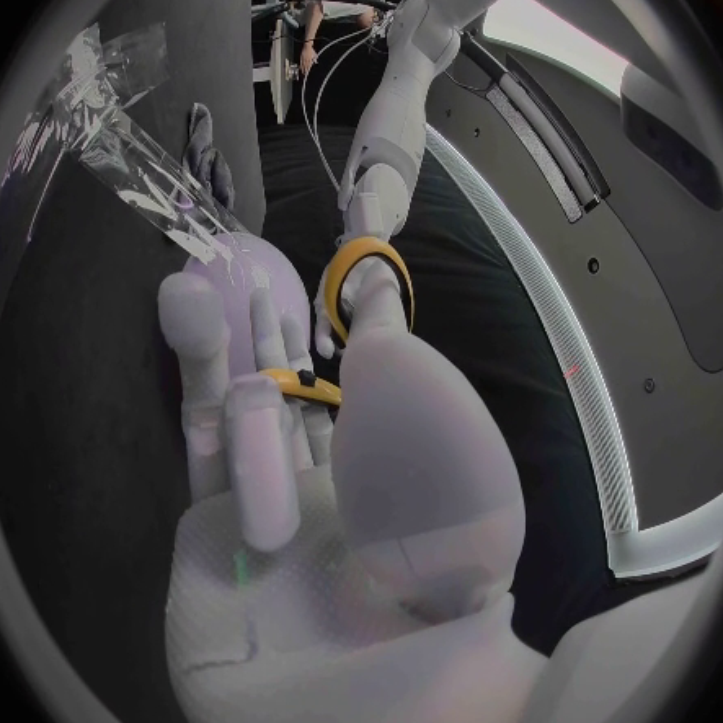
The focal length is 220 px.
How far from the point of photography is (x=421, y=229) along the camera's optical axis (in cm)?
130.4

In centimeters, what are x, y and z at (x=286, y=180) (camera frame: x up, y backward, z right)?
(103.6, -130.7, -53.4)

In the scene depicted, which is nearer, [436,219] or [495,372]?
[495,372]

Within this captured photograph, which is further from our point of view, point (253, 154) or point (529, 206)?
point (529, 206)

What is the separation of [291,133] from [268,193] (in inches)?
45.36

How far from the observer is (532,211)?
3.607 feet

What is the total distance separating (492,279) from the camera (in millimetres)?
1252

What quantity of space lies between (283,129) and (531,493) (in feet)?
10.41

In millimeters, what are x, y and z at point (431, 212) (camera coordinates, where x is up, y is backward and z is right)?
(864, -1411, 514)

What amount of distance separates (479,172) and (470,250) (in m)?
0.76

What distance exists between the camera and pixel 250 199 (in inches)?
19.52

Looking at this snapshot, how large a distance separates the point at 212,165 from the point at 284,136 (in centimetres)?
224.2

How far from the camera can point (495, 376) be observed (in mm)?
987

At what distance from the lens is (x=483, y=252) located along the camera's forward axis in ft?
4.43

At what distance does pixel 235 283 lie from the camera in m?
0.16

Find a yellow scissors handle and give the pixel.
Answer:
(364, 283)

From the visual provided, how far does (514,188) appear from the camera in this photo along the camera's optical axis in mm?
1189

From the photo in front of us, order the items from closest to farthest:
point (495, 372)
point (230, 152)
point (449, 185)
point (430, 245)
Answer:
1. point (230, 152)
2. point (495, 372)
3. point (430, 245)
4. point (449, 185)
